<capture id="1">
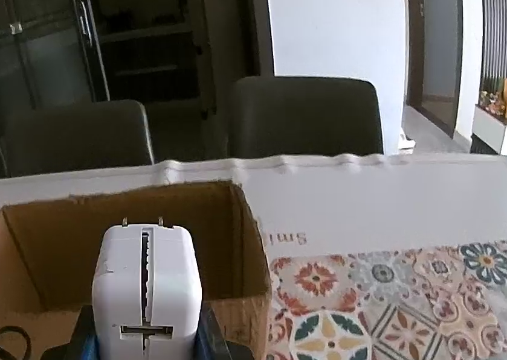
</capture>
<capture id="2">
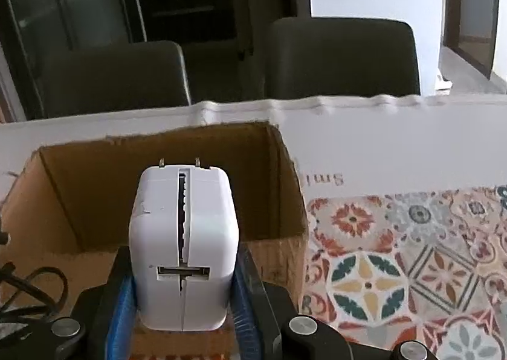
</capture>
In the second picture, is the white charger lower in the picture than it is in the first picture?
No.

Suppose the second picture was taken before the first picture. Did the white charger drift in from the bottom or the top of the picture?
The top.

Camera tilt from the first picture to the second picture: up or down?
Down.

